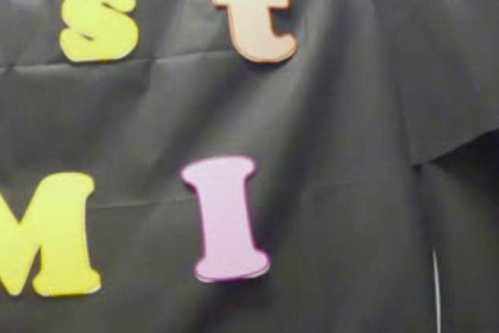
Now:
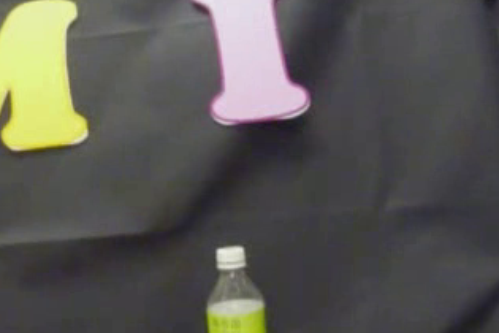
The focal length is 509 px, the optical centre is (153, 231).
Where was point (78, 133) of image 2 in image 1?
[93, 285]
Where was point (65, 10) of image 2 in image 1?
[85, 183]
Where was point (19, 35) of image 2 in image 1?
[48, 202]
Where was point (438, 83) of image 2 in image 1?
[370, 240]
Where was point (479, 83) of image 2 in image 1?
[404, 237]
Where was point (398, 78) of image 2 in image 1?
[339, 239]
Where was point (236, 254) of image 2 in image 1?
out of view
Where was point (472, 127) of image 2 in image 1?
[398, 272]
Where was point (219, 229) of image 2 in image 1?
out of view
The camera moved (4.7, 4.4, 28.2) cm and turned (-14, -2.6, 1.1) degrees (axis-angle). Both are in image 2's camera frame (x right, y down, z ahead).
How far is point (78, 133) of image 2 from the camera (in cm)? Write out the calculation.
Same point in image 1: (93, 285)
Lens distortion: too large to triangulate
Depth ≈ 84.0 cm
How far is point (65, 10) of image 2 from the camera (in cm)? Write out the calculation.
Same point in image 1: (85, 183)
Lens distortion: too large to triangulate
Depth ≈ 81.3 cm
